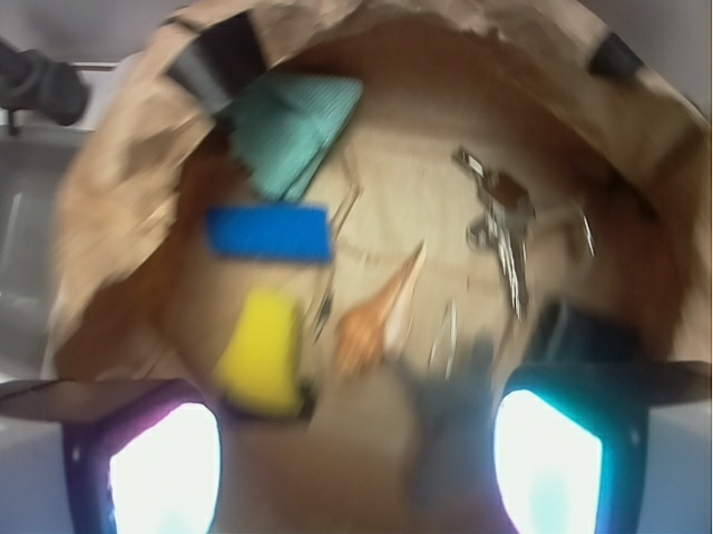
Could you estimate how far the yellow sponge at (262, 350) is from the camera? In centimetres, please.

19

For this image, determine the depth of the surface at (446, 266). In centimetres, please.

21

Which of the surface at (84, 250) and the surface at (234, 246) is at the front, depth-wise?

surface at (84, 250)

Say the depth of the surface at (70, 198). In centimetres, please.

13

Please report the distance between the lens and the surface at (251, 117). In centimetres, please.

20

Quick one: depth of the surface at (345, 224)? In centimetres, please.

22

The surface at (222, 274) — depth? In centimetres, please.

21

